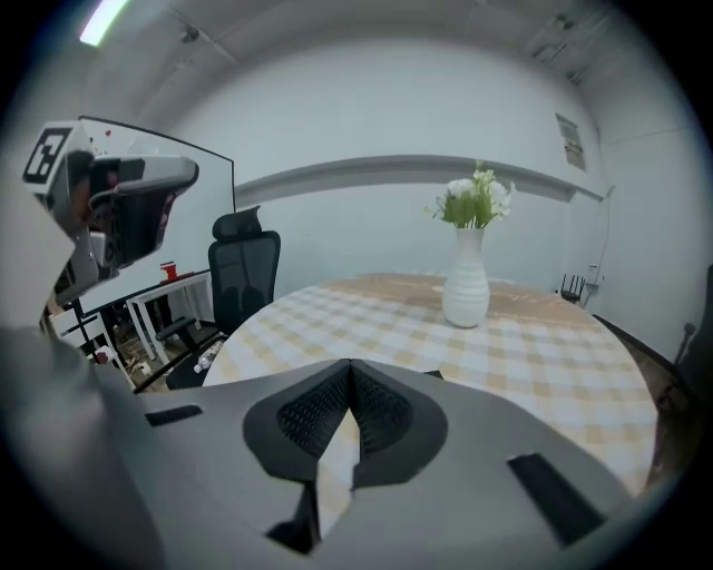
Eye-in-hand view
The camera's distance to the spot at [377, 273] is greater than its distance to the spot at [293, 297] by 28.9 centimeters.
The distance between the camera and the spot at [390, 315] comes out to 40.7 centimeters.
A straight line from the spot at [398, 297] to the spot at [305, 252] would be 106.1 centimeters long.
Along the camera's viewing axis, the spot at [305, 252] is 137.2 centimeters out.
The distance between the camera and the spot at [355, 161] comes out to 104.5 centimeters.
Between the spot at [398, 297] and the spot at [303, 215], the lens is nearest to the spot at [398, 297].
The distance from the spot at [390, 315] to the spot at [355, 161] is 112.6 centimeters.
